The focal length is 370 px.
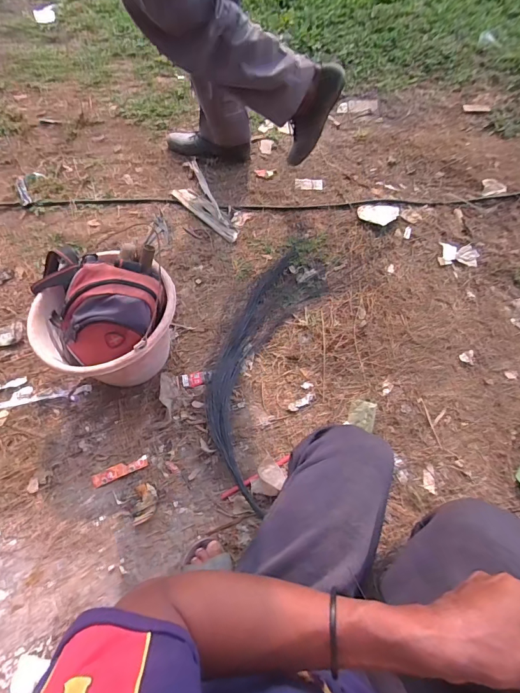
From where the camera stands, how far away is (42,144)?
47.40 inches

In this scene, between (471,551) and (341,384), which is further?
(341,384)

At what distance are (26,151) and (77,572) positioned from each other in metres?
1.223

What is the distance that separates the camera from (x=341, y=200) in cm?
113.4

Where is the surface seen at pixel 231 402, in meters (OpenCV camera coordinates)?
(-0.064, 0.126, 0.847)

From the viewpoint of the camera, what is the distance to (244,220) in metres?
1.101

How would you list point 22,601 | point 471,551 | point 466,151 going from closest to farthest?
point 471,551, point 22,601, point 466,151

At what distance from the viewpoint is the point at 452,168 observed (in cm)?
118.8

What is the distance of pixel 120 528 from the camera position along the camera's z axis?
0.722 metres

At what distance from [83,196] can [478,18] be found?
181.5 cm

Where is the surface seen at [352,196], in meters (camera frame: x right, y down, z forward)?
(0.282, -0.457, 1.137)

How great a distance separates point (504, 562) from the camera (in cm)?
37.7

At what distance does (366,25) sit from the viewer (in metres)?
1.577

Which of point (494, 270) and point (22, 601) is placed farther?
point (494, 270)

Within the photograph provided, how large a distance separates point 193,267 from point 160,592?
842 mm

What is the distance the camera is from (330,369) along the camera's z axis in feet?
2.874

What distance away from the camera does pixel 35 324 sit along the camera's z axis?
71.9 centimetres

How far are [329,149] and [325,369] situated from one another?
803mm

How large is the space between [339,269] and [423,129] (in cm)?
70.9

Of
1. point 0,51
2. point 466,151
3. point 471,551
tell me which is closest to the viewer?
point 471,551

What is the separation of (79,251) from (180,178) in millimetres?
390

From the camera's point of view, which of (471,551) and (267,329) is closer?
(471,551)

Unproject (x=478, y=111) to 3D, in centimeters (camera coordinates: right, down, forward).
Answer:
(78.6, -84.5, 134.4)
